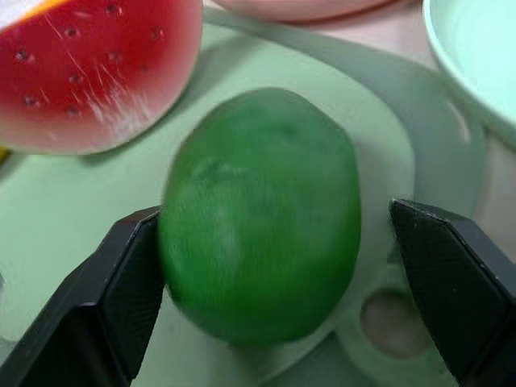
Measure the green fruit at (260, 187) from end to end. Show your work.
Real span: about 7.1 cm
Edge pixels: (260, 89), (260, 345)
Apparent span = 345 - 89 = 256 px
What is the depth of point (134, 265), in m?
0.069
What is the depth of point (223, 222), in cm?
7.0
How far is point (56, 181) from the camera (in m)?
0.167
